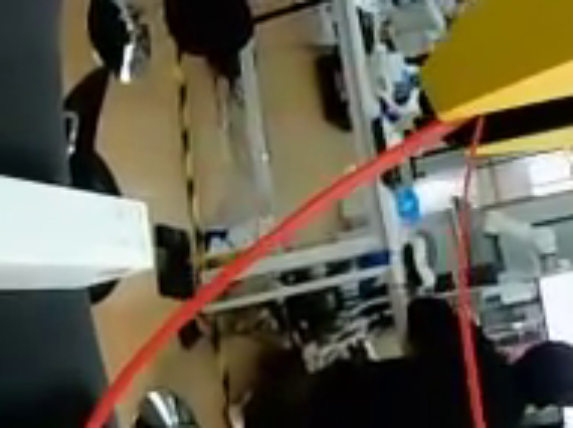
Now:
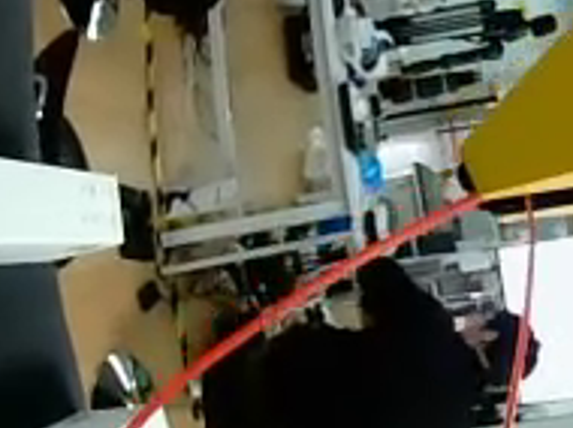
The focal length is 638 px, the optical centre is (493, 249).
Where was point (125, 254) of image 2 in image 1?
[163, 291]
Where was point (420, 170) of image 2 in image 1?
[458, 203]
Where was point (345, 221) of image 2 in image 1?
[384, 255]
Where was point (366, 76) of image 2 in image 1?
[399, 111]
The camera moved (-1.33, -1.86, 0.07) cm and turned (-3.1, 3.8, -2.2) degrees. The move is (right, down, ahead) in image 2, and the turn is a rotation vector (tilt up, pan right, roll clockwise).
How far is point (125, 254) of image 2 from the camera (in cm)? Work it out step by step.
Same point in image 1: (163, 291)
Lens distortion: too large to triangulate
Depth by eye ≈ 177.8 cm
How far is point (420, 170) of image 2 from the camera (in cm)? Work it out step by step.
Same point in image 1: (458, 203)
Lens distortion: small
With the camera's turn undone = (458, 203) rotated by (3.1, -3.8, 2.2) degrees = (418, 166)
Shift in y = 166 - 170 = -4 px, too small to triangulate
Depth by eye ≈ 355.1 cm
